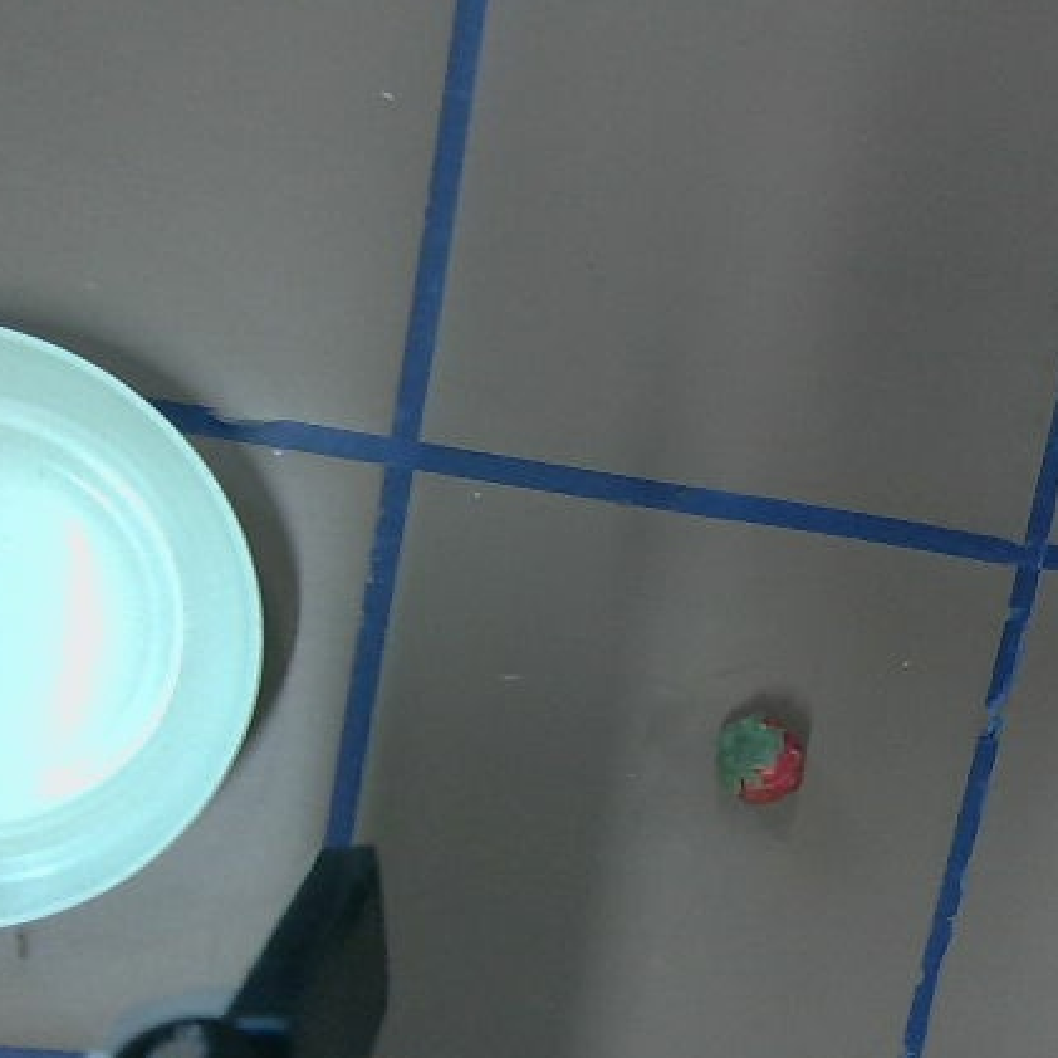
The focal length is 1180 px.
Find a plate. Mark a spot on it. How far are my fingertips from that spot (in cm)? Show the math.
Where the fingertips would meet: pixel (730, 873), depth ≈ 15.9 cm
Plate: pixel (41, 611), depth ≈ 35.3 cm
Forward = object depth - fingertip depth = 35.3 - 15.9 = 19.4 cm
Right of the fingertips ≈ -19.3 cm
Down from the fingertips ≈ -3.1 cm
Total distance = sqrt(forward^2 + right^2 + down^2) = sqrt(19.4^2 + (-19.3)^2 + (-3.1)^2) = 27.5 cm
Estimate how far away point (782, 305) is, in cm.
36.4
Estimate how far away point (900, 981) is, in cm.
43.1
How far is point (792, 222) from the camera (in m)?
0.359
